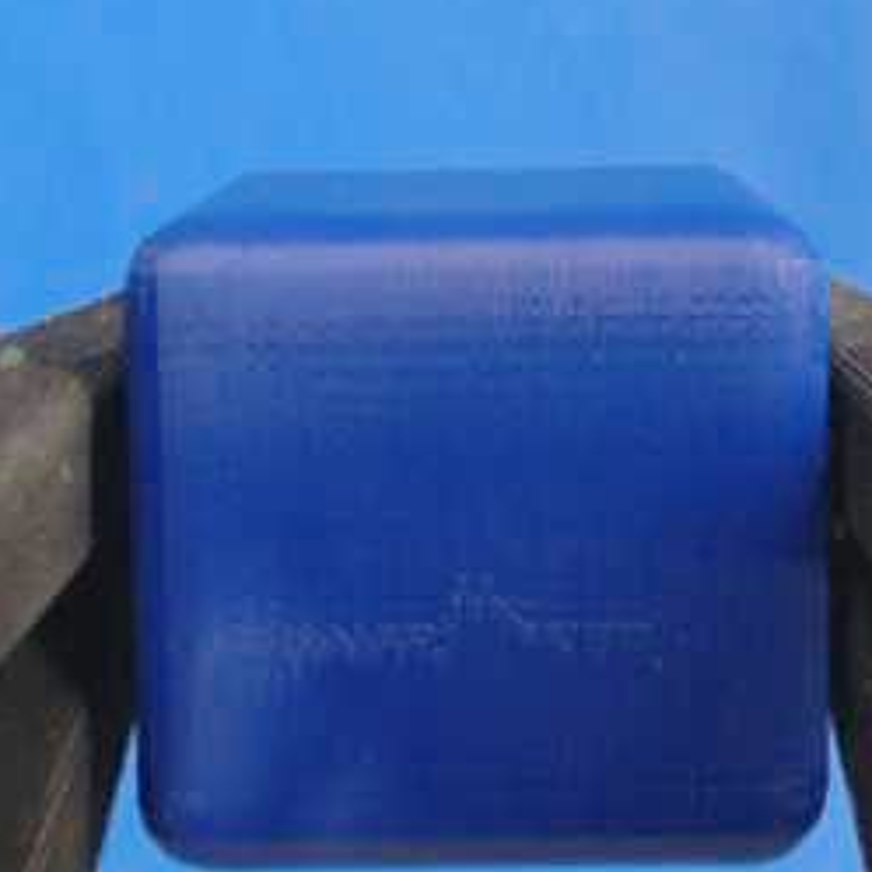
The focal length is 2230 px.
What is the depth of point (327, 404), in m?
0.13
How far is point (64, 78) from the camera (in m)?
0.35
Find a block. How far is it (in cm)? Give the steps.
Position in the image: (478, 516)
Edges: (132, 519), (825, 512)
Size in pixels = √((825 − 132)² + (519 − 512)²) = 693 px
Actual size ≈ 4.0 cm
Depth = focal length × actual size / size in pixels = 2230 × 4.0 / 693 = 12.9 cm
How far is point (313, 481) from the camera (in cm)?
12.9
